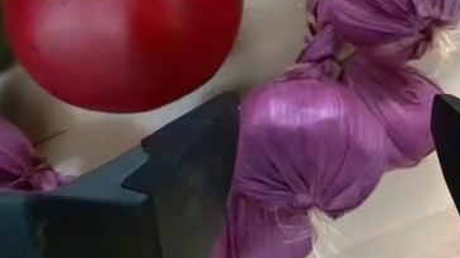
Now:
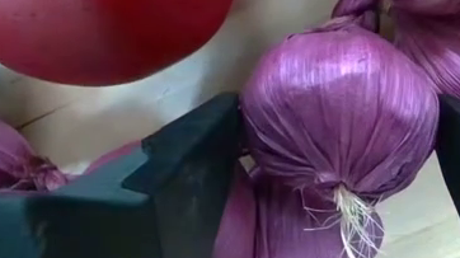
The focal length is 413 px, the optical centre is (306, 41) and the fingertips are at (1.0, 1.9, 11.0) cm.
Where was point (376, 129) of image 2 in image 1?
[345, 161]
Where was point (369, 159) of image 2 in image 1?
[338, 184]
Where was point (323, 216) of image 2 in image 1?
[295, 231]
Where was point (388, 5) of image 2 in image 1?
[344, 55]
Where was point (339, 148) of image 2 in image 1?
[316, 176]
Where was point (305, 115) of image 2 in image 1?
[291, 150]
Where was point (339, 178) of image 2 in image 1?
[313, 200]
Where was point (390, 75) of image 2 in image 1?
[356, 119]
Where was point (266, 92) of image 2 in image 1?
[257, 129]
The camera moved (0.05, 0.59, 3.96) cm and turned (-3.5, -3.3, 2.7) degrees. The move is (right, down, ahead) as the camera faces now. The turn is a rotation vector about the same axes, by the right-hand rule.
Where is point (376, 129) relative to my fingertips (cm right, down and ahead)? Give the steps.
In image 1: (345, 161)
Lens distortion: small
Corrected for the turn = (345, 161) rotated by (3.5, 3.3, -2.7) degrees = (373, 132)
Parallax in x = 373 − 376 = -3 px, too small to triangulate
Depth by eye ≈ 9.2 cm
Right of the camera = (x − centre x) × depth / focal length = (376 − 306) × 9.2 / 413 = 1.6 cm
Down from the camera = (y − centre y) × depth / focal length = (129 − 41) × 9.2 / 413 = 2.0 cm
From the fingertips = (right, down, depth) − fingertips = (1.6, 2.0, 9.2) − (1.0, 1.9, 11.0) = (0.6, 0.1, -1.8) cm
Between the fingers? yes
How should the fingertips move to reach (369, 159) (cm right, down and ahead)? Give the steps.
In image 1: (338, 184)
Lens distortion: small
Corrected for the turn = (338, 184) rotated by (3.5, 3.3, -2.7) degrees = (367, 155)
Parallax in y = 155 − 159 = -4 px, too small to triangulate
Depth by eye ≈ 9.3 cm
Right of the camera = (x − centre x) × depth / focal length = (369 − 306) × 9.3 / 413 = 1.4 cm
Down from the camera = (y − centre y) × depth / focal length = (159 − 41) × 9.3 / 413 = 2.7 cm
From the fingertips = (right, down, depth) − fingertips = (1.4, 2.7, 9.3) − (1.0, 1.9, 11.0) = (0.4, 0.8, -1.7) cm
Between the fingers? yes
